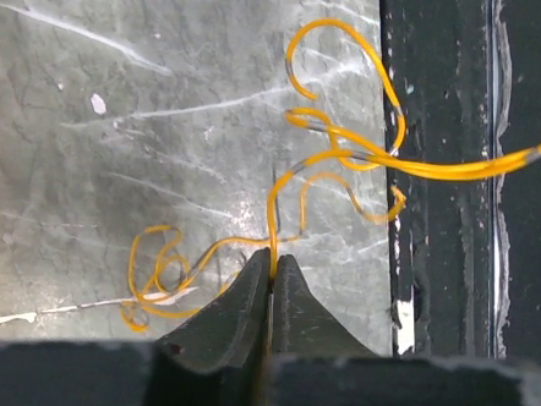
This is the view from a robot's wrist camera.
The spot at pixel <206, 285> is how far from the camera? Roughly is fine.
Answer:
Close to 22 centimeters.
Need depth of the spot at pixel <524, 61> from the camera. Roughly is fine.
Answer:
I'd say 26 centimeters.
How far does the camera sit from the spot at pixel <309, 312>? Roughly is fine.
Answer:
10 centimeters.
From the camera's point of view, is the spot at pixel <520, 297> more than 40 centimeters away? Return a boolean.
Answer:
false
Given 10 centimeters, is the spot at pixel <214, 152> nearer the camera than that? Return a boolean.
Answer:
false
